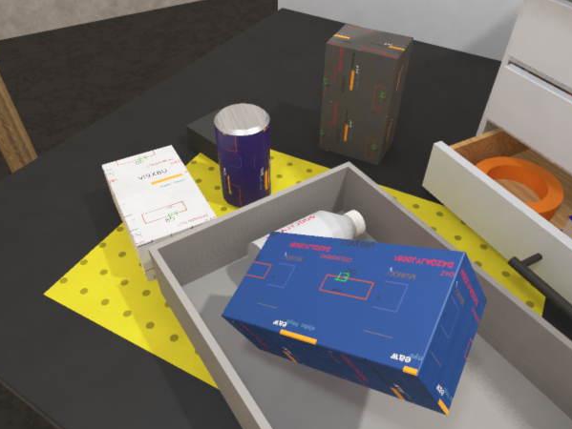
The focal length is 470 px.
measured depth of the box at (362, 91):
637 mm
d(the can at (243, 153), the spot at pixel (349, 392)):
290 mm
the box at (362, 91) to the spot at pixel (316, 78) straight line:
269 mm
nearest to cam (the spot at pixel (310, 406)|the can at (243, 153)):
The spot at pixel (310, 406)
